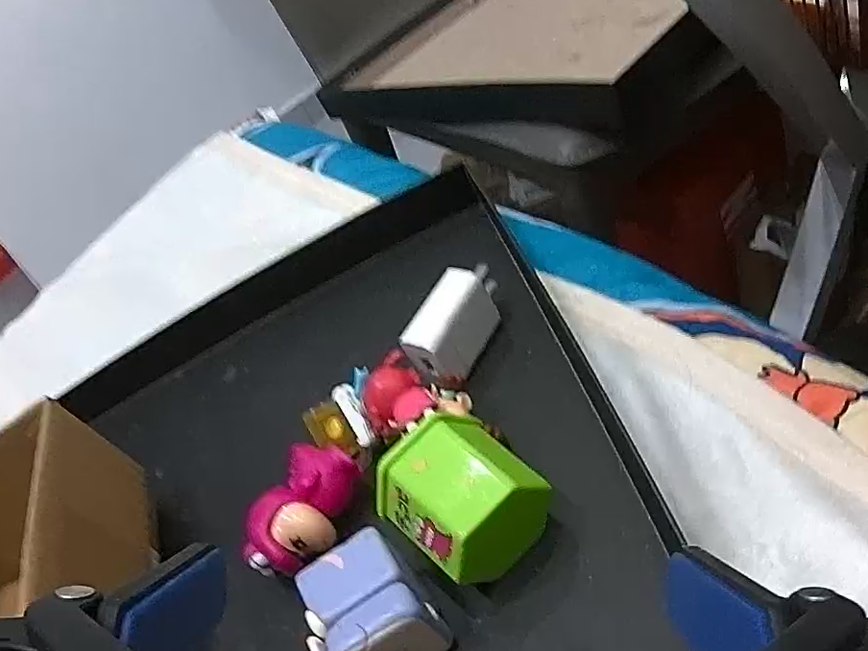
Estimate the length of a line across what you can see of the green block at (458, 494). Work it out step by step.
True size ≈ 6.5 cm
Endpoints: (399, 440), (523, 552)
Apparent size = √((523 − 399)² + (552 − 440)²) = 167 px
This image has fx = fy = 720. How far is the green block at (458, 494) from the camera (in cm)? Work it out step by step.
Depth = focal length × true size ÷ apparent size = 720 × 6.5 ÷ 167 = 28.0 cm
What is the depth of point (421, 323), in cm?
33.2
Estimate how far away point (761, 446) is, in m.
0.255
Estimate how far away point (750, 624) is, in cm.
9.3
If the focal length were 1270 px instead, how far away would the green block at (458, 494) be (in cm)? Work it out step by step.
Depth = focal length × true size ÷ apparent size = 1270 × 6.5 ÷ 167 = 49.4 cm
